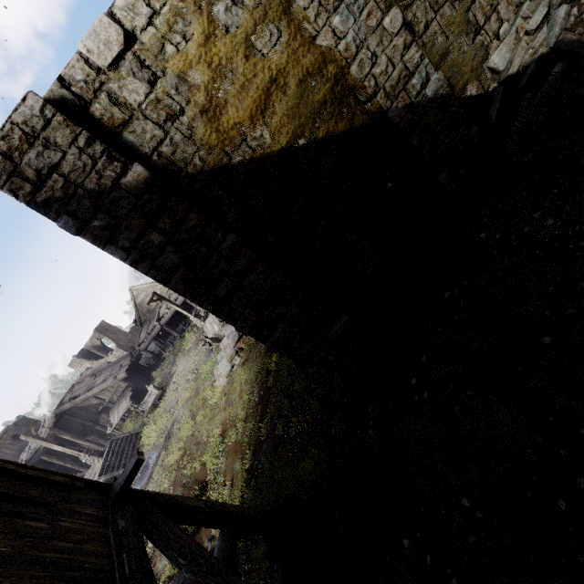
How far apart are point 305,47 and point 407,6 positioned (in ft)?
7.48

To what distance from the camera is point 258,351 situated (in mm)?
12852

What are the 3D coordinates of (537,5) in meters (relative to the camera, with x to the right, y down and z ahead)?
(4.81, -5.61, 5.71)

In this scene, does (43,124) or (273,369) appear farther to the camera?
(273,369)

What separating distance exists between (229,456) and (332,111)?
11.7m

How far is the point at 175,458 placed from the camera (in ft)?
44.8

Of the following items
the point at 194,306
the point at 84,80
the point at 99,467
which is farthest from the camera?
the point at 194,306

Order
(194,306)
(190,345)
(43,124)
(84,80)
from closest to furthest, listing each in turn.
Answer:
(43,124) < (84,80) < (190,345) < (194,306)

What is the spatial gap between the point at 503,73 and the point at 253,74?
5247mm

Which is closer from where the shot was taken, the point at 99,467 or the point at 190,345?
the point at 99,467

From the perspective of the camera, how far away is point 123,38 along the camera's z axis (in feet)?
13.4

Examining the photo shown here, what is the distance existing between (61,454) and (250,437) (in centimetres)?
2751

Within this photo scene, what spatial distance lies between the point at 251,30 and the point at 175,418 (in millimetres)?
18157

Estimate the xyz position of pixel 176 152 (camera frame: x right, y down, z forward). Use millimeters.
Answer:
(-1814, -2187, 4590)

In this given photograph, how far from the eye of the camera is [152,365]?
107 ft

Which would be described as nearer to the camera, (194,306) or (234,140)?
(234,140)

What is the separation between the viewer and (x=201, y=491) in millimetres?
11555

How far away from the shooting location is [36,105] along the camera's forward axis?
3.73 m

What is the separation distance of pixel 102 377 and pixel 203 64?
1279 inches

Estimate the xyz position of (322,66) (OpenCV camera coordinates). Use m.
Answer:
(0.52, -3.86, 4.99)

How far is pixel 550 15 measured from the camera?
541 centimetres

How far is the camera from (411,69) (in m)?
5.25

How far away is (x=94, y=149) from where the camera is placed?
4.02 m
